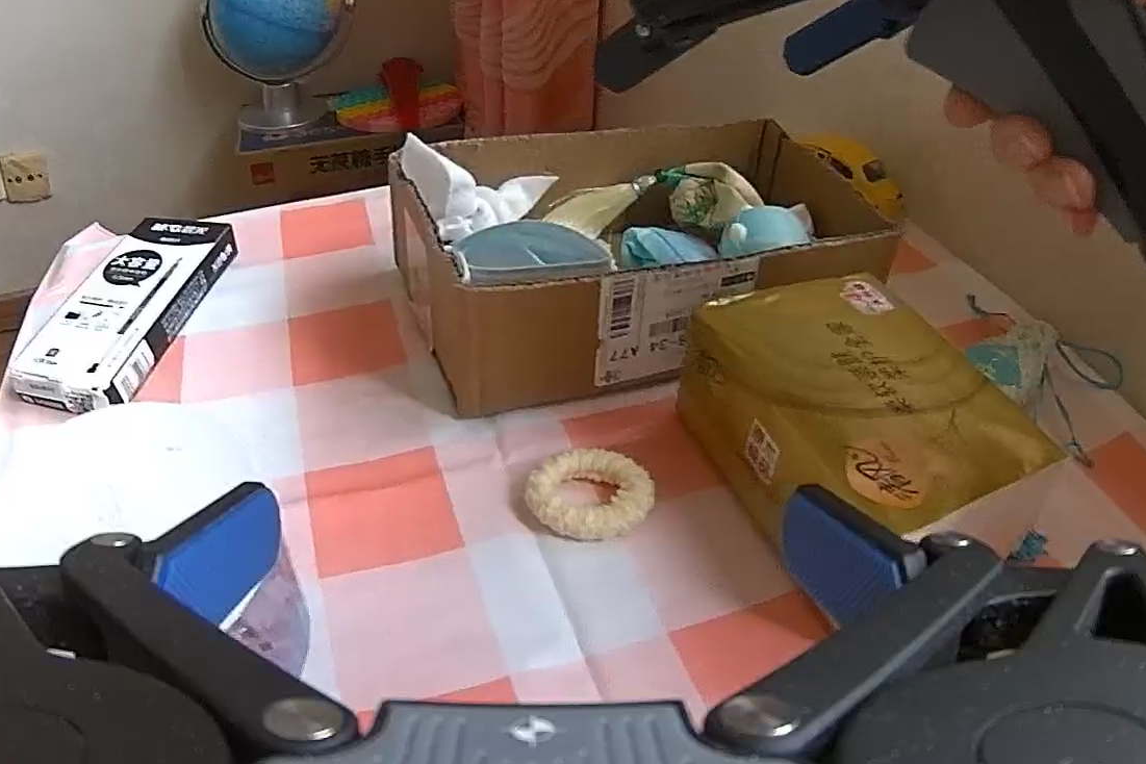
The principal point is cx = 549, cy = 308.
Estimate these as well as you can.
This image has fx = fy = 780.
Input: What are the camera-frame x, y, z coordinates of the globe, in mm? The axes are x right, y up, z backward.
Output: (-345, 410, -959)
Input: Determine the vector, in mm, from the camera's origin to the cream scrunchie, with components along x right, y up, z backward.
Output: (34, -75, -275)
